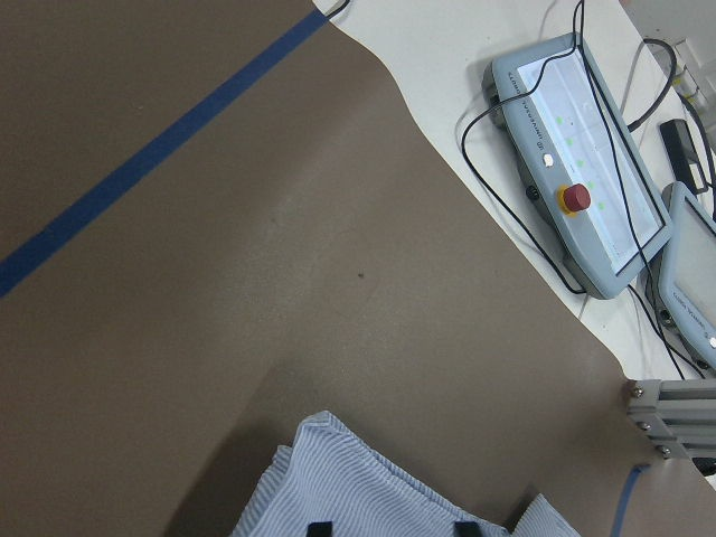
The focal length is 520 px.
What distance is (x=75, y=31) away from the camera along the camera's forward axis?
0.771 feet

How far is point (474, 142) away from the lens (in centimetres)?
55.5

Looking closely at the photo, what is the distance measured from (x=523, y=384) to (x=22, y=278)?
29.8 centimetres

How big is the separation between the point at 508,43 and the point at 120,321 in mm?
584

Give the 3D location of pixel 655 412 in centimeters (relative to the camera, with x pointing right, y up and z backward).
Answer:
(22.6, -10.7, -39.6)

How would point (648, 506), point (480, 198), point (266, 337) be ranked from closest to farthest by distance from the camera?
point (266, 337)
point (648, 506)
point (480, 198)

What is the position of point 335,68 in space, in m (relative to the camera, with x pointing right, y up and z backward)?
(-0.014, 0.124, -0.318)

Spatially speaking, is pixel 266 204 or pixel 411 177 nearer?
pixel 266 204

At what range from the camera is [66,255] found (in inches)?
8.41

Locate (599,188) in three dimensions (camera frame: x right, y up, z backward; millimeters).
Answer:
(287, 99, -621)

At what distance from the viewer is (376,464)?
25.5 centimetres

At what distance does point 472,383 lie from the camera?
32.9 cm

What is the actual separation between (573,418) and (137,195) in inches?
12.85

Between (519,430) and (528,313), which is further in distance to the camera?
(528,313)

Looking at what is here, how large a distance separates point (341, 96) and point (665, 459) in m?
0.393

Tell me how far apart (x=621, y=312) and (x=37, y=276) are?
633 millimetres

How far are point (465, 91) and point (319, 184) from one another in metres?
0.338

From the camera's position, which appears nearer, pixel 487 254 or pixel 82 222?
pixel 82 222

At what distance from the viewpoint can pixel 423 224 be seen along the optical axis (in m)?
0.335

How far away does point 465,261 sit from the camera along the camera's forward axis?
13.79 inches

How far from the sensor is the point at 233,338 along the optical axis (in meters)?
0.247

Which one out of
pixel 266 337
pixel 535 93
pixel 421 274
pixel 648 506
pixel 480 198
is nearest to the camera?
pixel 266 337

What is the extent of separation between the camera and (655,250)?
0.659m
